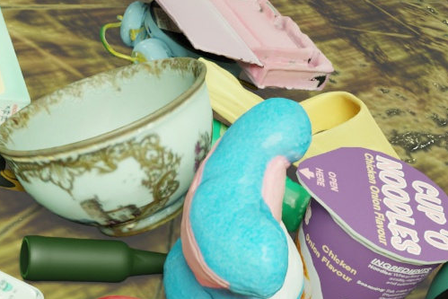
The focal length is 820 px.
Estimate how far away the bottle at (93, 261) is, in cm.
60.2
